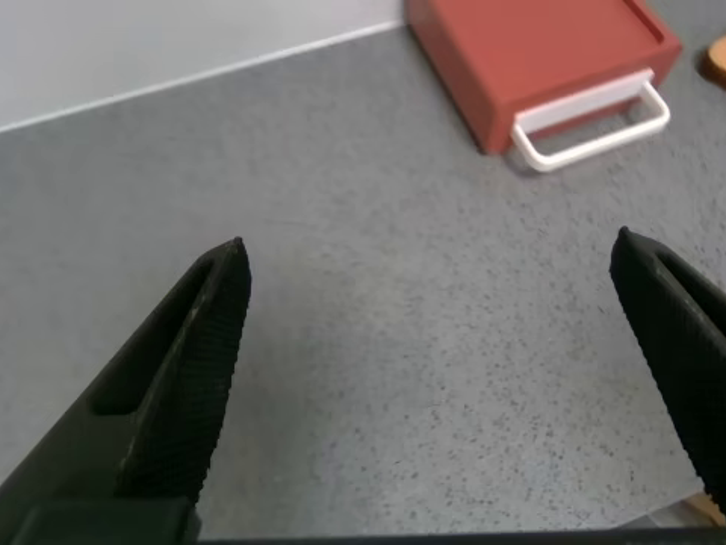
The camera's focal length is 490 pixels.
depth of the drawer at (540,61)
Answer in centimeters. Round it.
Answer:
That's 44 centimeters.
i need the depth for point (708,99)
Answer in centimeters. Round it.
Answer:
50 centimeters from the camera.
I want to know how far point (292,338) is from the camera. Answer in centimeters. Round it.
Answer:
I'd estimate 43 centimeters.
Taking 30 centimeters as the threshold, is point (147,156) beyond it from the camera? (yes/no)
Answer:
yes
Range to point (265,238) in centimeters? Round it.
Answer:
The camera is 47 centimeters from point (265,238).
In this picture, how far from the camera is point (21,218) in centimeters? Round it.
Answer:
50 centimeters, roughly.
